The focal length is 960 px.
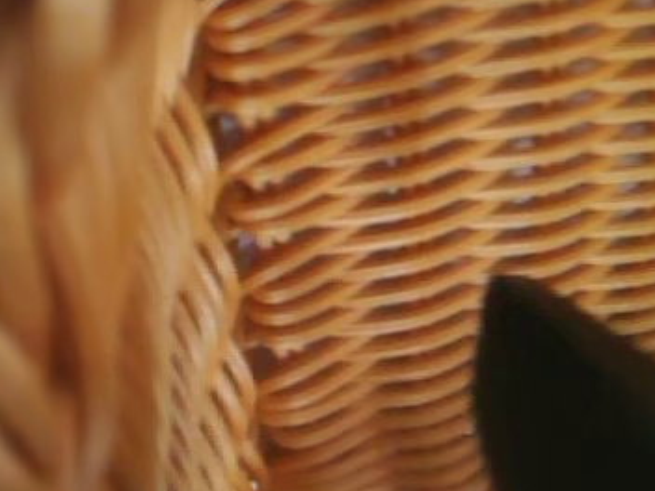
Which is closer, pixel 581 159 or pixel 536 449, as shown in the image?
pixel 536 449

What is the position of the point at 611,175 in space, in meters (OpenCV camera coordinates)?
(0.048, -0.012, 0.171)

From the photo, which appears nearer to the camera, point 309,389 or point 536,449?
point 536,449

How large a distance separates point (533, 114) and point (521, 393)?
0.06 meters

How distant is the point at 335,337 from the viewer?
0.559 feet

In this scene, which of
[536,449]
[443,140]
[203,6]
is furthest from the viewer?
[443,140]

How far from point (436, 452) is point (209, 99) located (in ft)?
0.28

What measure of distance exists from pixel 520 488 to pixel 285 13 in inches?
2.87

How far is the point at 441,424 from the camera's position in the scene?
0.18 metres

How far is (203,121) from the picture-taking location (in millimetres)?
145

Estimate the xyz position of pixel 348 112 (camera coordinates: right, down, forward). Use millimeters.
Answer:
(3, -21, 152)

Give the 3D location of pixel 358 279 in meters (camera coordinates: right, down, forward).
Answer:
(0.005, 0.006, 0.166)

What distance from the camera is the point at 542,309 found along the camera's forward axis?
112mm

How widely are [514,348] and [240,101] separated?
0.187ft

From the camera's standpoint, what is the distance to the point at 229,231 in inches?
6.08

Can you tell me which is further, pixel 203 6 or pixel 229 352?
pixel 229 352

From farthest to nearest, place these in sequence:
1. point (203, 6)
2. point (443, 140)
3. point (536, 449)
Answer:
1. point (443, 140)
2. point (203, 6)
3. point (536, 449)

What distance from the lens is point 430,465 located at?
19.0cm

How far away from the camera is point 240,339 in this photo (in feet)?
0.54

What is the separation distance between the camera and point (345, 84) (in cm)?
15.0

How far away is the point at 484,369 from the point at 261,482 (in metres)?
0.07

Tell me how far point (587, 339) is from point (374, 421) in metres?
0.08

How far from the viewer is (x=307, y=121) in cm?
15.0
